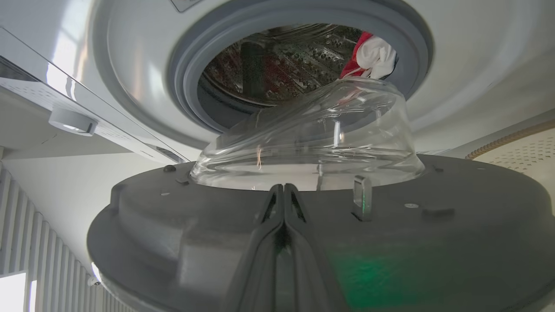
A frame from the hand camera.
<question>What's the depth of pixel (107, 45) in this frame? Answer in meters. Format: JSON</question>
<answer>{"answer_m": 0.18}</answer>
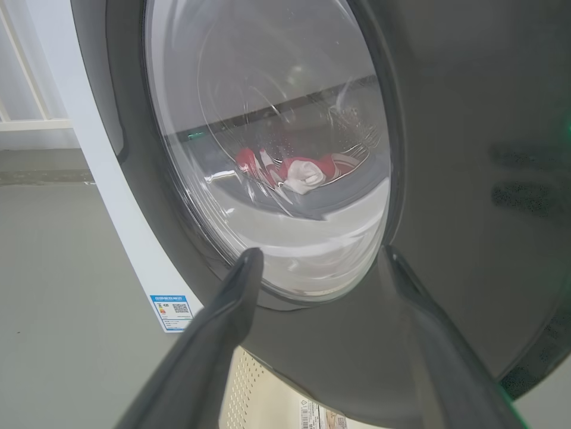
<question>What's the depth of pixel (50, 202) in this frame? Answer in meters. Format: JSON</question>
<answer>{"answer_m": 1.18}</answer>
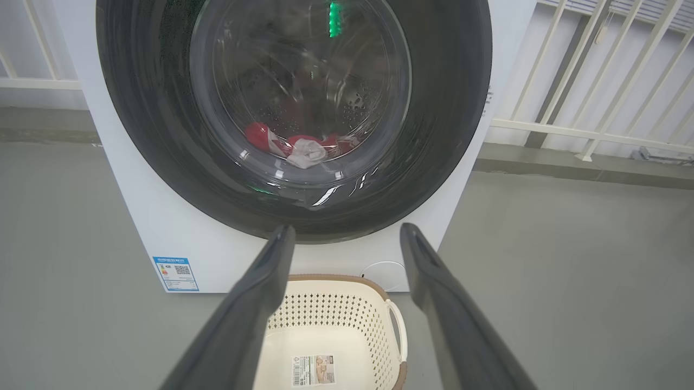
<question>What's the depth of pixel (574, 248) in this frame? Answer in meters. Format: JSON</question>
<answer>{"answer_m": 0.86}</answer>
